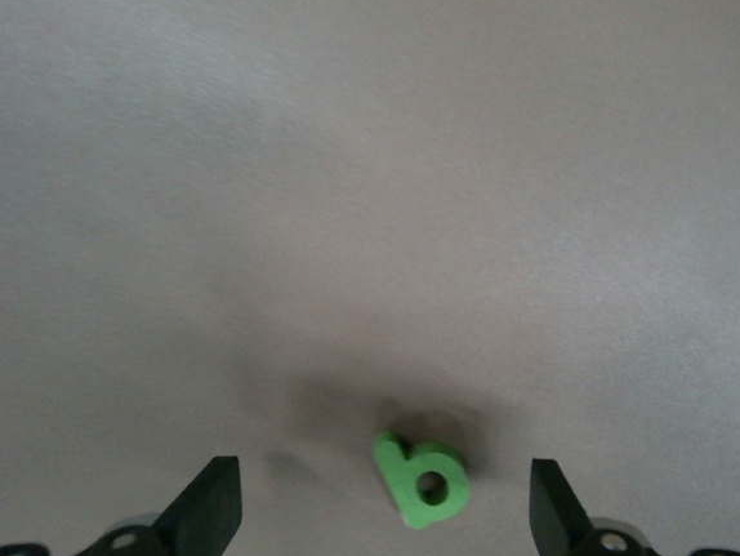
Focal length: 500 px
Prompt: Specify the displacement of the fingertips to the small green a-like letter near 402,466, resolved along the gripper's left-right, up-down and forward-back axes. Answer in a sentence.
Response: The arm brings its fingertips to the small green a-like letter near 402,466 by translating the gripper 6 mm right, 10 mm up and 7 mm back.

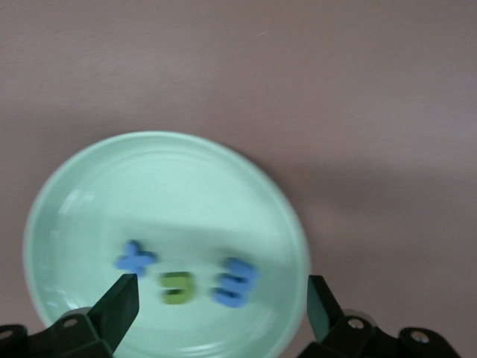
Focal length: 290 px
Prompt: Specify the displacement of the fingertips to the pale mint-green round plate near 176,193, resolved along the gripper's left-right, up-down and forward-back axes. Answer in a sentence.
Response: The arm brings its fingertips to the pale mint-green round plate near 176,193 by translating the gripper 38 mm left, 49 mm up and 55 mm forward.

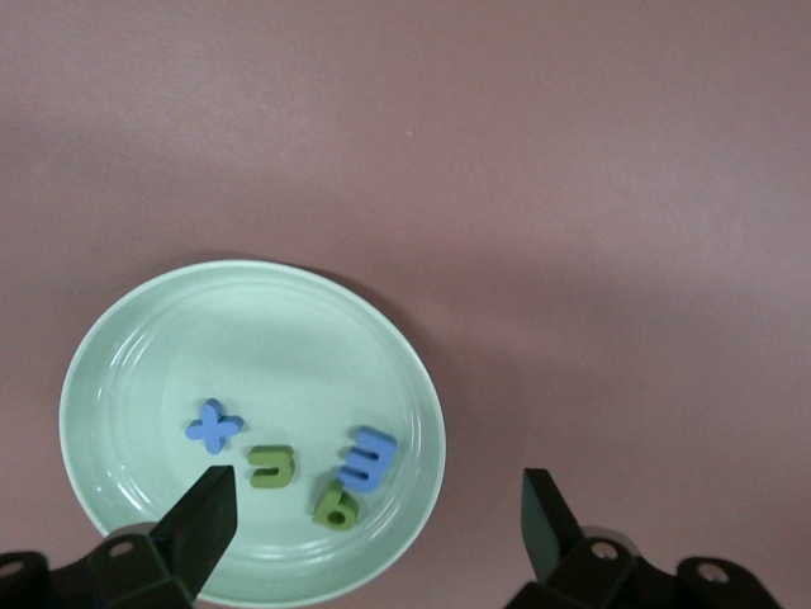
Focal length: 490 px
Prompt: Specify the displacement of the fingertips to the pale mint-green round plate near 299,358, resolved along the gripper's left-right, up-down and forward-back axes. Answer in a sentence.
Response: The arm brings its fingertips to the pale mint-green round plate near 299,358 by translating the gripper 50 mm left, 27 mm up and 106 mm forward.

